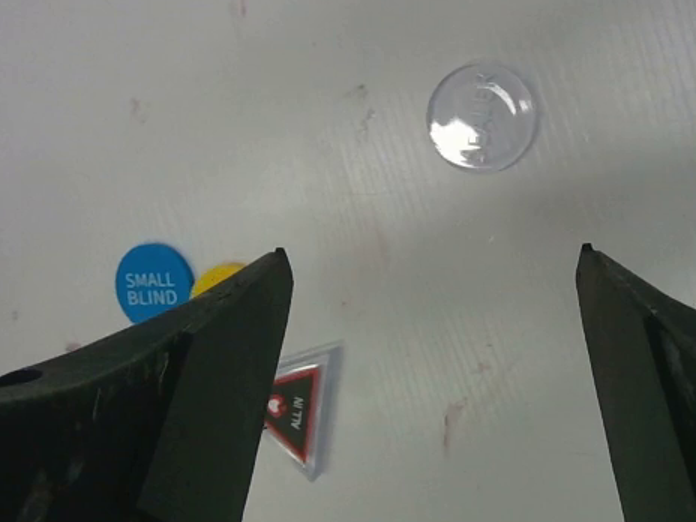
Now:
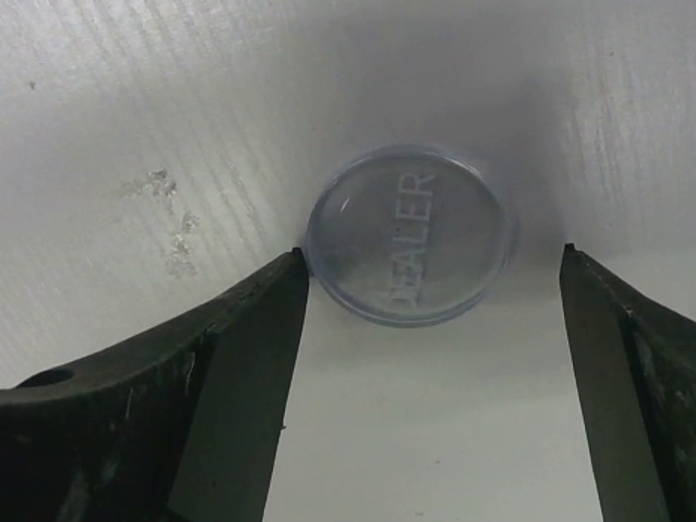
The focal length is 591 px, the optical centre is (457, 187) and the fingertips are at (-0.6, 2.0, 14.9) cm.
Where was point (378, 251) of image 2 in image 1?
[462, 120]
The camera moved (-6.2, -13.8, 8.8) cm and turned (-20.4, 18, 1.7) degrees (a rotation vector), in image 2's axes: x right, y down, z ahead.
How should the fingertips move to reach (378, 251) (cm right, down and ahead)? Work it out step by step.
In image 1: (462, 120)
Lens distortion: small
Corrected for the turn = (462, 120) rotated by (20.4, -18, -1.7) degrees = (251, -122)
Disparity in y = -122 - 251 = -373 px
Pixels from centre = -122 - 187 = -309 px
Depth = (focal length × move down - pixels from centre × move ahead) / disparity = (591 × (-13.8) - (-309) × 8.8) / (-373) = (-8155.8 - (-2719.2)) / (-373) = -5436.6 / (-373) = 14.6 cm
Right of the camera = (x - centre x) × depth / focal length = (378 - 457) × 14.6 / 591 = -2.0 cm
Down from the camera = (y - centre y) × depth / focal length = (251 - 187) × 14.6 / 591 = 1.6 cm
Offset = (right, down, depth) - fingertips = (-2.0, 1.6, 14.6) - (-0.6, 2.0, 14.9) = (-1.4, -0.4, -0.3) cm
Between the fingers? yes
